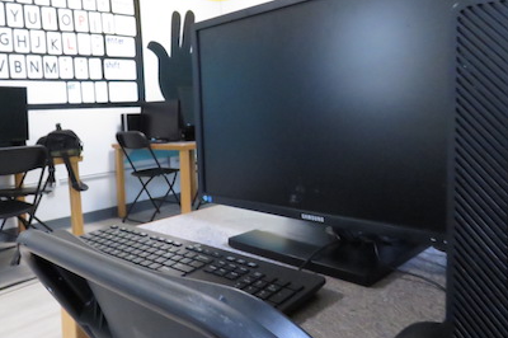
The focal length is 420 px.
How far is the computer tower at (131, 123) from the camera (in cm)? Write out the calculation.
Edges: (120, 122), (143, 122)
Real span ≈ 22.1 cm
Span in pixels = 143 - 120 = 23 px
Distance = focal length * real span / span in pixels = 420 * 22.1 / 23 = 403.6 cm
